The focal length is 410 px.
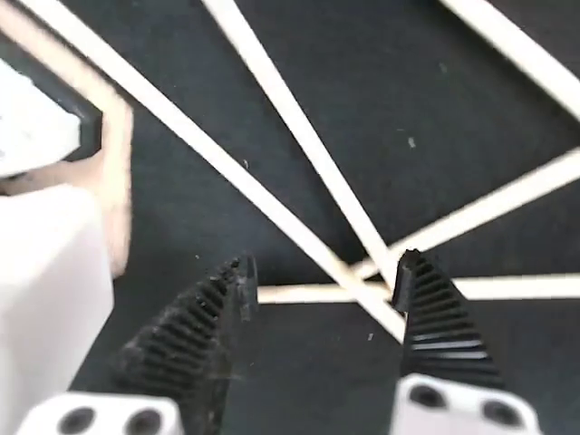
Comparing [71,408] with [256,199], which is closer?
[71,408]

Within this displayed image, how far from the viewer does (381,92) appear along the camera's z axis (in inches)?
4.77

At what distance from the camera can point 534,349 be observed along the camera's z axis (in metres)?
0.172

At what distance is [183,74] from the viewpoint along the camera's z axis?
0.392 feet

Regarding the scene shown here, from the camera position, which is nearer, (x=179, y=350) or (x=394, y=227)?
(x=179, y=350)

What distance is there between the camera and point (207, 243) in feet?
0.486

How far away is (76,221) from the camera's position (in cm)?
13.3

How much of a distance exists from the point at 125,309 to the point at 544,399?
0.623ft

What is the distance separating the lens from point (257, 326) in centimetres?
16.4

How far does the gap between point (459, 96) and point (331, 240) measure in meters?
0.061

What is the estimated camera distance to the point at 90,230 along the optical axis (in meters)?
0.138

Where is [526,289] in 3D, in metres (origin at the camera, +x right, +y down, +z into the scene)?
(0.091, 0.029, 0.156)

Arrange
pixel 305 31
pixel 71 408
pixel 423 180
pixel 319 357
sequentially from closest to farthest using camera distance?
1. pixel 71 408
2. pixel 305 31
3. pixel 423 180
4. pixel 319 357

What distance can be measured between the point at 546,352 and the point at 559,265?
4.6 cm

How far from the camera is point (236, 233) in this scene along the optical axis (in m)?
0.145

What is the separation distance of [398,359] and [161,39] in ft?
0.487

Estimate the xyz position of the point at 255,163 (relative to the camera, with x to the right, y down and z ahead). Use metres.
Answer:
(-0.010, -0.015, 0.132)

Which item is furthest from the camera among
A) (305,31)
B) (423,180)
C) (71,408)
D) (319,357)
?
(319,357)

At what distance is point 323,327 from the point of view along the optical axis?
0.165 m

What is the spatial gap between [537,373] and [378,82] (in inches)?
5.88

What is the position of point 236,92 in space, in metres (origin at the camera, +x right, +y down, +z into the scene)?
(-0.014, -0.035, 0.122)

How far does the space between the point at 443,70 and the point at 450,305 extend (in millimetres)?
66

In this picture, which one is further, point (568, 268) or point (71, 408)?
point (568, 268)
